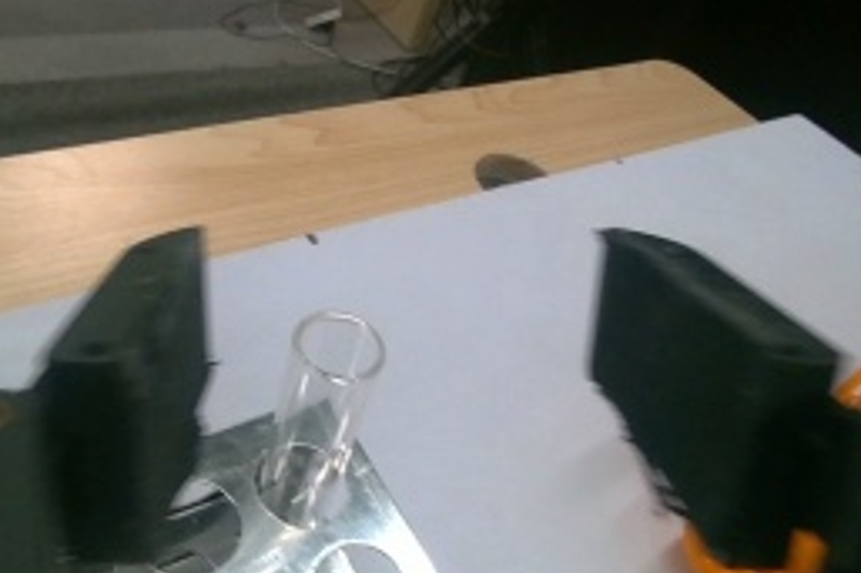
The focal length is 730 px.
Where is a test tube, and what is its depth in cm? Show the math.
Location: (336, 346)
Opposite edges: (280, 405), (356, 430)
Span in pixels = √((356 - 280)² + (430 - 405)²) = 80 px
True span ≈ 1.3 cm
Depth = focal length · true span / span in pixels = 730 · 1.3 / 80 = 11.9 cm
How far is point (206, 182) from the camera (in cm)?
34.0
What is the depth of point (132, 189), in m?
0.326
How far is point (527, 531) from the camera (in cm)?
23.0
